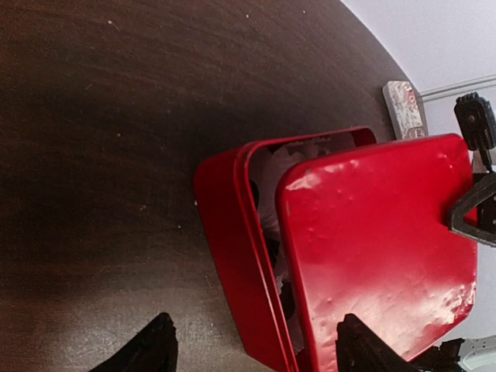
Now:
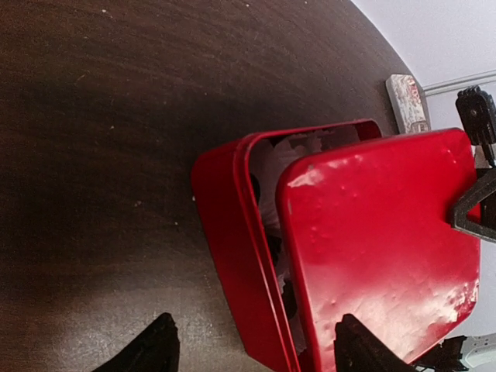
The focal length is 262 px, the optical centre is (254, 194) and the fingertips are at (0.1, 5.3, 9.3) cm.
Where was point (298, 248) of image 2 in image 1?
[296, 248]
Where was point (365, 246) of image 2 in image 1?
[361, 247]
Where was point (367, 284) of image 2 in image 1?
[363, 284]
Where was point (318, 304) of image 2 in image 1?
[315, 301]
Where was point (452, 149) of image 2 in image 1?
[448, 154]
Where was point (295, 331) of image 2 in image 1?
[294, 331]
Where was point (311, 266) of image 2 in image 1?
[309, 265]
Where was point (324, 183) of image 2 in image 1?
[321, 186]
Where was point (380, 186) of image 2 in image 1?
[375, 190]
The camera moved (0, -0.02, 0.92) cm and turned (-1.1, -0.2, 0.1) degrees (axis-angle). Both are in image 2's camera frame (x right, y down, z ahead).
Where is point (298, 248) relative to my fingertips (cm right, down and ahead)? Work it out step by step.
Match in image 1: (296, 248)
Lens distortion: small
Corrected for the turn = (296, 248) rotated by (1.1, 0.2, -0.1) degrees = (297, 243)
Disparity in y = 243 - 248 = -5 px, too small to triangulate
Depth by eye ≈ 13.6 cm
Right of the camera = (x - centre x) * depth / focal length = (298 - 254) * 13.6 / 262 = 2.3 cm
Down from the camera = (y - centre y) * depth / focal length = (248 - 194) * 13.6 / 262 = 2.8 cm
From the fingertips = (right, down, depth) - fingertips = (2.3, 2.8, 13.6) - (0.1, 5.3, 9.3) = (2.2, -2.5, 4.3) cm
Between the fingers? no
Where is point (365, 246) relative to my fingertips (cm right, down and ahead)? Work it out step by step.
Match in image 1: (361, 247)
Lens distortion: small
Corrected for the turn = (361, 247) rotated by (1.1, 0.2, -0.1) degrees = (362, 242)
Disparity in y = 242 - 246 = -4 px, too small to triangulate
Depth by eye ≈ 14.6 cm
Right of the camera ≈ 6.7 cm
Down from the camera ≈ 3.1 cm
From the fingertips = (right, down, depth) - fingertips = (6.7, 3.1, 14.6) - (0.1, 5.3, 9.3) = (6.6, -2.2, 5.3) cm
Between the fingers? no
